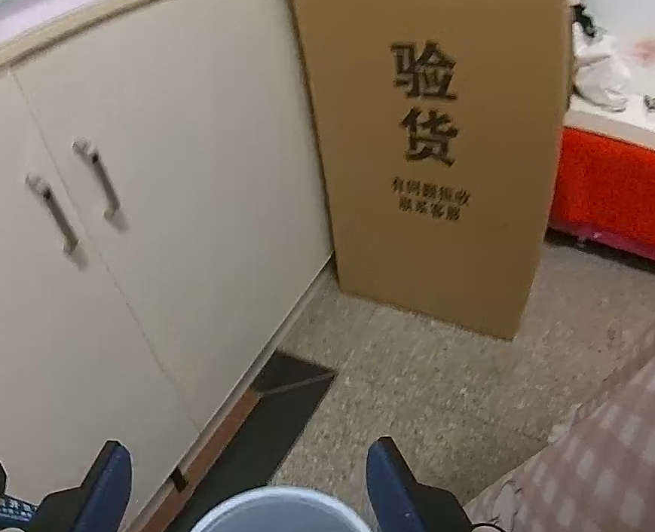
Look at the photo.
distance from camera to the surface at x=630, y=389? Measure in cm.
Roughly 17.2 cm from the viewpoint.

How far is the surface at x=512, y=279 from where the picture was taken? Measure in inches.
Depth: 34.6 in.

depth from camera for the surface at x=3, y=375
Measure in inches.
Roughly 15.8 in from the viewpoint.

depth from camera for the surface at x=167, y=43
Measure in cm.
Around 52.4 cm.

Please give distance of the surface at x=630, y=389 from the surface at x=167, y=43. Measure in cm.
Around 59.1 cm.

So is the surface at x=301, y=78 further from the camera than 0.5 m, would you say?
Yes.

